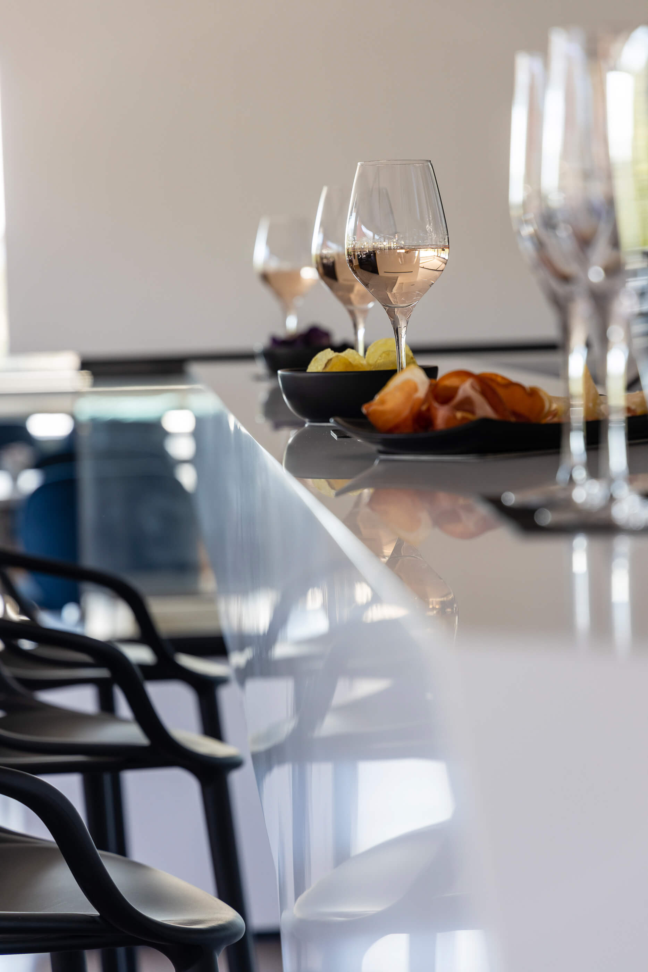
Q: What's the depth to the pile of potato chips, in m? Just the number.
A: 1.406
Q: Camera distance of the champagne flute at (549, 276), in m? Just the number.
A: 0.951
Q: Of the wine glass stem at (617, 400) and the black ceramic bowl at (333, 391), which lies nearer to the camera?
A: wine glass stem
